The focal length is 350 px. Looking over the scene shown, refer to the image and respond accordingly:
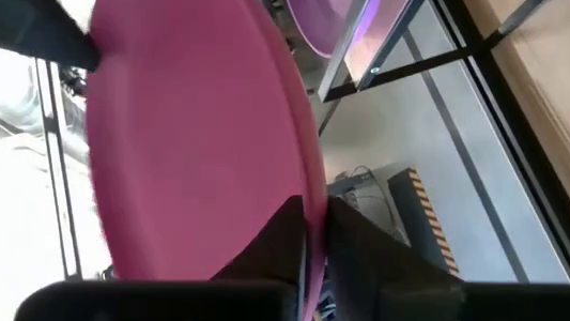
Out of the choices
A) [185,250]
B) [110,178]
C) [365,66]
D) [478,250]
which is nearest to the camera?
[185,250]

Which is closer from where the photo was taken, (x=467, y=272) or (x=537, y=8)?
(x=537, y=8)

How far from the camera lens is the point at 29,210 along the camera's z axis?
7.747 ft

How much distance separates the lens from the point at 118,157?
0.723 ft

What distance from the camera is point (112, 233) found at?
0.215m

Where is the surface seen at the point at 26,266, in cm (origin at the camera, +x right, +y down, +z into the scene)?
(-167.6, 68.8, 224.0)

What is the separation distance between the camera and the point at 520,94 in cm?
31.8

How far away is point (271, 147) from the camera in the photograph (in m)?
0.132

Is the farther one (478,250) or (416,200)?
(416,200)

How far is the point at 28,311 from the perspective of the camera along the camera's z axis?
0.035 m

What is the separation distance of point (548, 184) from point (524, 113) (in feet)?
0.221

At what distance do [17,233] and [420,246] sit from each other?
2.791 meters

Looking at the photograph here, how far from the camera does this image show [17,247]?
226.6cm

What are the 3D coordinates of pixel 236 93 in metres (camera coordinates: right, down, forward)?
(-0.020, -0.027, 0.141)

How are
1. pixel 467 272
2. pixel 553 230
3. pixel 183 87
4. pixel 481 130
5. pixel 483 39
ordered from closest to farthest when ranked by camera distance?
1. pixel 183 87
2. pixel 553 230
3. pixel 483 39
4. pixel 481 130
5. pixel 467 272

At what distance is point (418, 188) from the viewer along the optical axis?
7.674 ft

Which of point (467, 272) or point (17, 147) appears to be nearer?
point (467, 272)

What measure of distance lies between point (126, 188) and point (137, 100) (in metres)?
0.060

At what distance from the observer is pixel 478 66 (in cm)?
33.7

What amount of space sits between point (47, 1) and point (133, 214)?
0.128 metres

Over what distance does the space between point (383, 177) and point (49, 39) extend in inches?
111.72

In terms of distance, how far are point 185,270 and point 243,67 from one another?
122 millimetres

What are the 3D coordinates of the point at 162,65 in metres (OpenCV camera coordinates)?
(-0.063, -0.049, 0.176)
